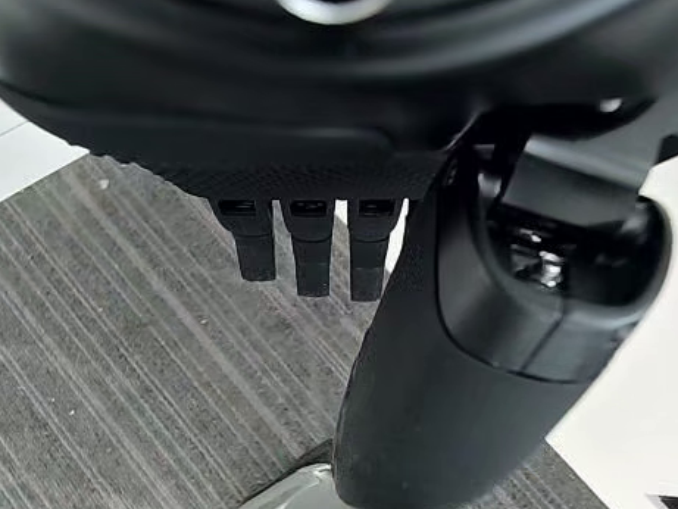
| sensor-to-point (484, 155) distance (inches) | 2.4 |
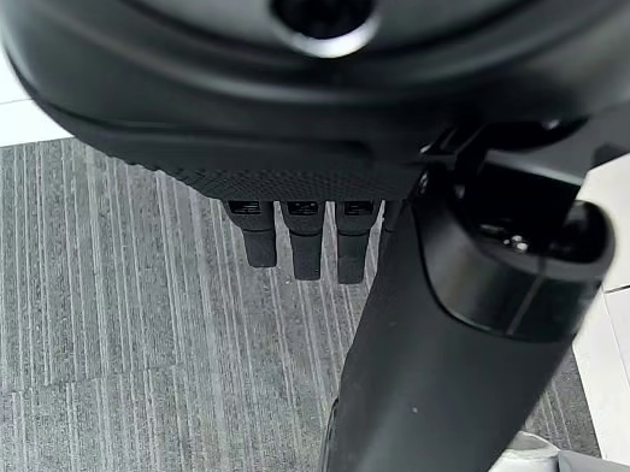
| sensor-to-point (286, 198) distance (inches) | 3.4 |
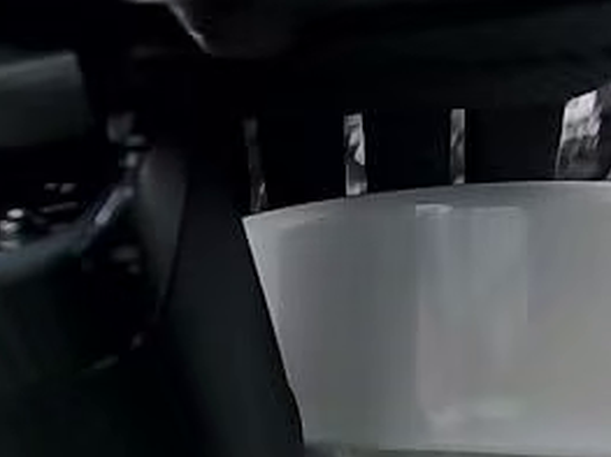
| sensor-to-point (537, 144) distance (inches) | 4.7 |
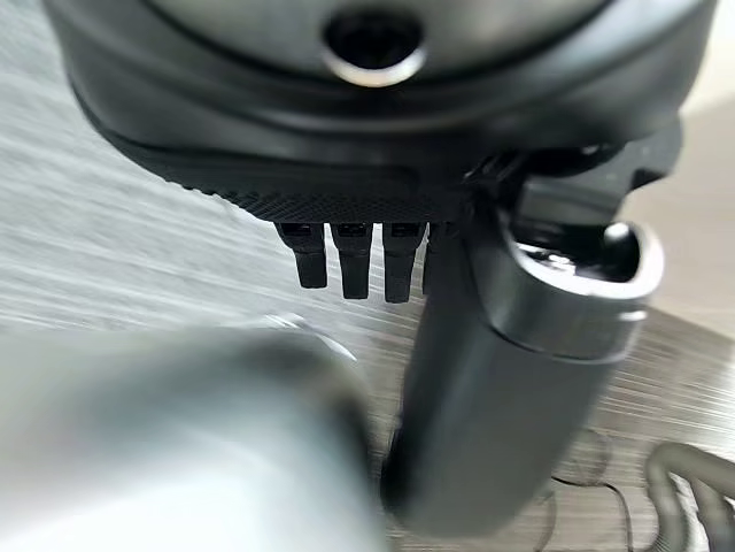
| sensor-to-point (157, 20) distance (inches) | 1.7 |
